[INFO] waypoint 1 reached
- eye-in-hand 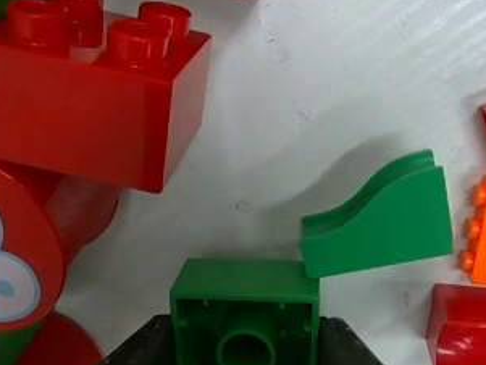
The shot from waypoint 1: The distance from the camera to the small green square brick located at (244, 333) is 0.133 m.
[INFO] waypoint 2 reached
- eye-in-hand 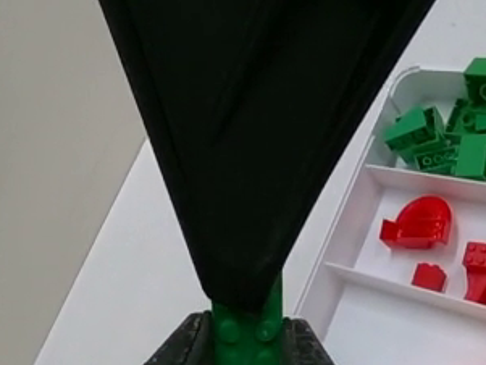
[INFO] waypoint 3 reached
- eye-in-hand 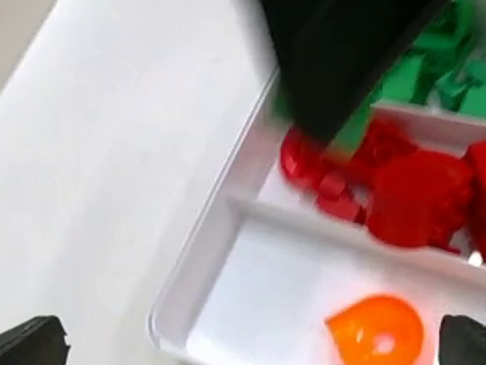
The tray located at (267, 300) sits 0.387 m from the camera.
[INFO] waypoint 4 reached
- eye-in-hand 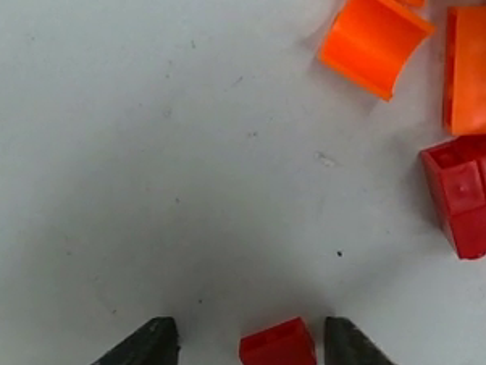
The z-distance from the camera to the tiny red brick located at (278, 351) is 0.141 m.
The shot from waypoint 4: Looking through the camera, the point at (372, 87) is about 0.121 m away.
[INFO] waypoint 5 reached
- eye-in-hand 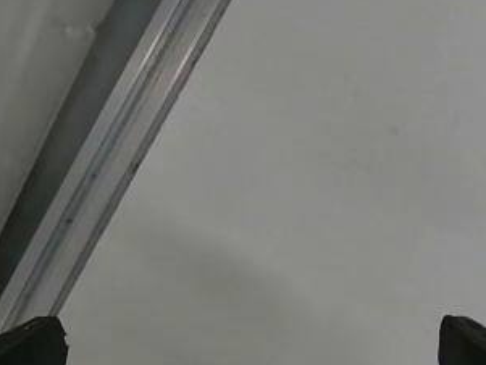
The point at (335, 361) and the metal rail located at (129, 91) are 0.186 m apart.
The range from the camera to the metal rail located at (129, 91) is 0.360 m.
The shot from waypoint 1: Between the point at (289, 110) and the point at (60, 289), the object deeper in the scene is the point at (289, 110).
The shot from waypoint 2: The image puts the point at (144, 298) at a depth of 0.598 m.
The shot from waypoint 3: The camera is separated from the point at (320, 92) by 0.214 m.
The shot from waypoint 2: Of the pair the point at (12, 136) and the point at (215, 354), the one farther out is the point at (12, 136).
